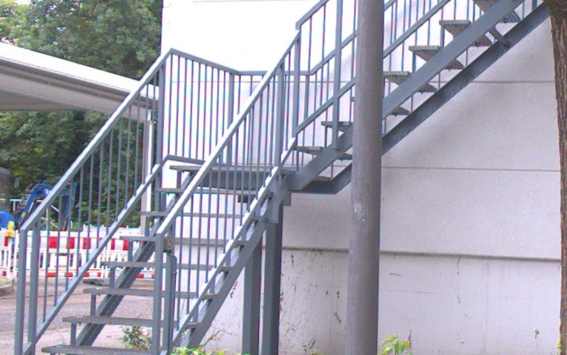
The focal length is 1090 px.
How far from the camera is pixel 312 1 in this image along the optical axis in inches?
414

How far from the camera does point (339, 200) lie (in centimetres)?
1035

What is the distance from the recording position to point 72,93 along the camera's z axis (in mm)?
30616

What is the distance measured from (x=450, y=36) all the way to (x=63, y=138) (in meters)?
30.1

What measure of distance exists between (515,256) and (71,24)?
30.0 m

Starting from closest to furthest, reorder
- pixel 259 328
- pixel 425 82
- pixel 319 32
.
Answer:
pixel 425 82 < pixel 259 328 < pixel 319 32

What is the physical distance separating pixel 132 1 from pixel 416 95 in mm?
29500

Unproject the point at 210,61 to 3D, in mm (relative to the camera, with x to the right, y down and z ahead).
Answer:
(-711, -1075, 10976)

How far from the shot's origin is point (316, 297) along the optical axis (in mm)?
10465

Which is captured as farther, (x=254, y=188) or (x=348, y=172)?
(x=348, y=172)

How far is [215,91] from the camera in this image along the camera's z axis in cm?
1084

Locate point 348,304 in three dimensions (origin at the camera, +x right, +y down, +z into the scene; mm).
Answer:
(607, 1145, 10330)

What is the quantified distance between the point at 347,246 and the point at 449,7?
8.41 feet

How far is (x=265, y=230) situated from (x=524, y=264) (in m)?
2.46

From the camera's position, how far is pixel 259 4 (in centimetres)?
1081

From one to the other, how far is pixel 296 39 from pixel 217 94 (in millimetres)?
952

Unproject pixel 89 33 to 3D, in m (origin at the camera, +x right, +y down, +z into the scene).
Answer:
(-6.66, -4.75, 39.46)

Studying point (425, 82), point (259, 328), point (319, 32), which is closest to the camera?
point (425, 82)

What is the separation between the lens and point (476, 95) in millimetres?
9889

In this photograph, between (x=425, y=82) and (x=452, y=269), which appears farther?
(x=452, y=269)

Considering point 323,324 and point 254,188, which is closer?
point 254,188

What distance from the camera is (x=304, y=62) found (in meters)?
10.4

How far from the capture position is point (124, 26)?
123ft
